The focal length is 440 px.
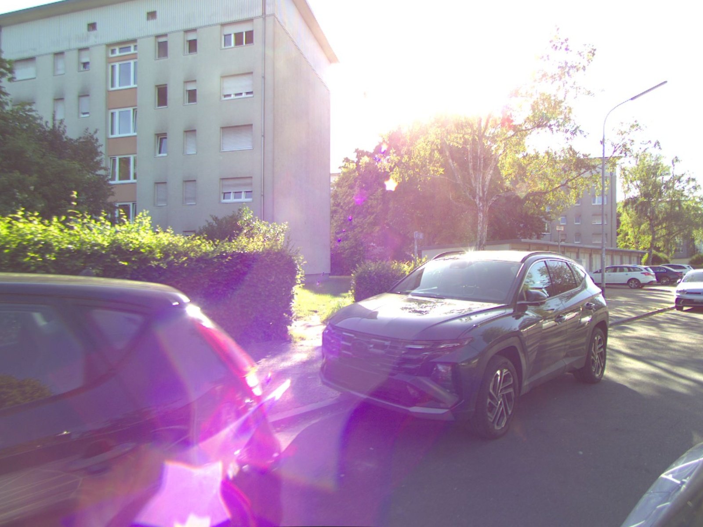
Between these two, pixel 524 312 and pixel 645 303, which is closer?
pixel 524 312

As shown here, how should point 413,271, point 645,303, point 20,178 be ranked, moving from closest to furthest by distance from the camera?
point 413,271
point 20,178
point 645,303

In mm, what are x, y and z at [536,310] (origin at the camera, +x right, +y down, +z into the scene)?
(1845, 452, 4494)

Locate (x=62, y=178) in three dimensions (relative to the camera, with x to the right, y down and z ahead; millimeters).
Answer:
(-7515, -2111, 10880)

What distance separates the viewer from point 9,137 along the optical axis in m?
9.97

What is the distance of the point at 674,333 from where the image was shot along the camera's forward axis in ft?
31.9

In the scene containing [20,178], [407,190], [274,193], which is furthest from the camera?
[407,190]

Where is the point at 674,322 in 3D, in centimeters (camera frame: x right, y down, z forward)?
(827, 145, 1175)

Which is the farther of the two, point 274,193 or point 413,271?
point 274,193

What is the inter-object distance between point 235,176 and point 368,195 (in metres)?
22.4

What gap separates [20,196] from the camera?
8.96 meters

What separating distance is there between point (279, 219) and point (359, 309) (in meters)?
18.8

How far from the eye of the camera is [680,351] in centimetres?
774

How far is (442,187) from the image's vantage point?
3105 centimetres

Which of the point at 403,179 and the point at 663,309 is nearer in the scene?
the point at 663,309

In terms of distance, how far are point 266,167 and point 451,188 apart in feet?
43.3

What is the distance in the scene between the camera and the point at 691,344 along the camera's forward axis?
844cm

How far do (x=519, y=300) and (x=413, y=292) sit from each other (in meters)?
1.08

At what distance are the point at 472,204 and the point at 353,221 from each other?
1542 centimetres

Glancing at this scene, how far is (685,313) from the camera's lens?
1390 cm

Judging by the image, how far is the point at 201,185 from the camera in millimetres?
22852

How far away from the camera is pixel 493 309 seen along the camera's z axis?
4083 mm

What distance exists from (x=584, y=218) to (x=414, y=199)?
141ft
